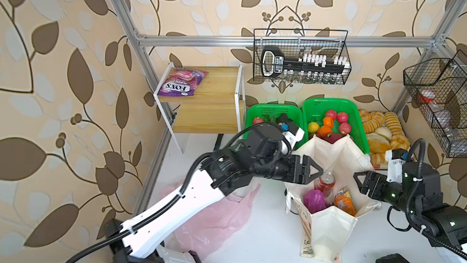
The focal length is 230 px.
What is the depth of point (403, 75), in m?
0.88
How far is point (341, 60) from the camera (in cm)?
82.8
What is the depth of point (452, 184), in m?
0.87
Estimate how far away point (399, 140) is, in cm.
106.7
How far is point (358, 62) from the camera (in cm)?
101.7
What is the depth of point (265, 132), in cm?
45.9
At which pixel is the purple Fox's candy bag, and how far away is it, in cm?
(181, 81), 85.1 cm
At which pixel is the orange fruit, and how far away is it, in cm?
(328, 121), 113.8 cm
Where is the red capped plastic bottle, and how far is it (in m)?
(427, 96), 0.818 m
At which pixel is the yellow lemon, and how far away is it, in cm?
(313, 127), 112.5 cm
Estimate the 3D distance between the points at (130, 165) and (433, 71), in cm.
129.3
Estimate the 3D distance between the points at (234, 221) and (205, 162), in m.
0.45
